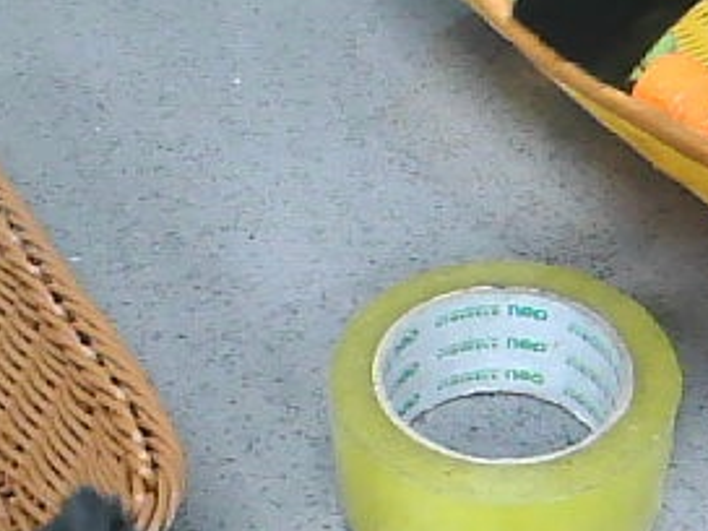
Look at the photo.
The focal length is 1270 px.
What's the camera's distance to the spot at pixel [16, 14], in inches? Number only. 27.5
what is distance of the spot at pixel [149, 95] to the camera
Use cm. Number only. 63.0
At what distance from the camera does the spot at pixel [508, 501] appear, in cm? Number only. 35.5
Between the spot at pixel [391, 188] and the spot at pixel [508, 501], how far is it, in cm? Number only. 22.8
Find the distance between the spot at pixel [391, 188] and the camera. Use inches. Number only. 22.0
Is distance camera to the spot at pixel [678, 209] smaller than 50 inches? yes
